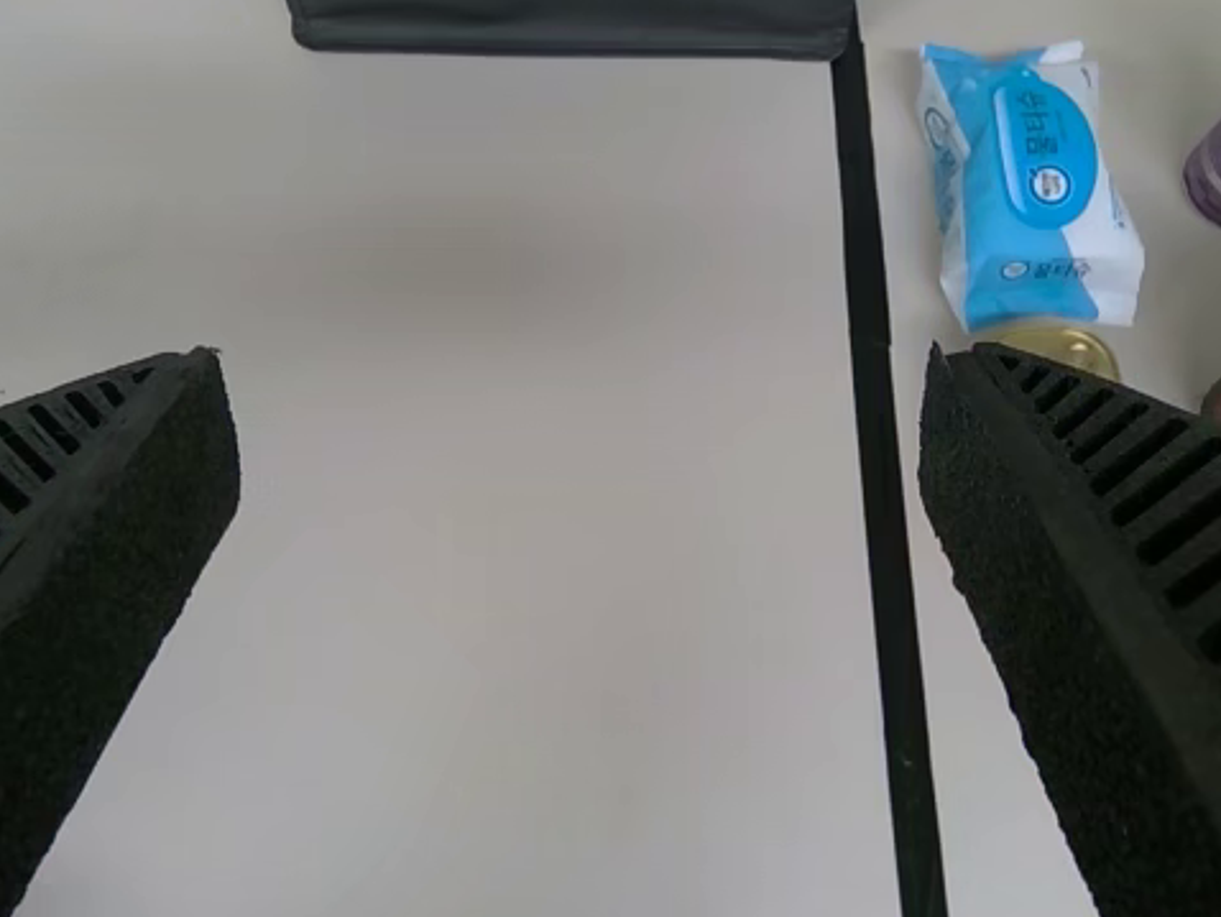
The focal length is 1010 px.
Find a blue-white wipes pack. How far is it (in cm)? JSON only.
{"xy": [1038, 228], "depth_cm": 44.5}
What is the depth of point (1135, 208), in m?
0.508
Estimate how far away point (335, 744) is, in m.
0.397
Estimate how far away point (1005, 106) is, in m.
0.462
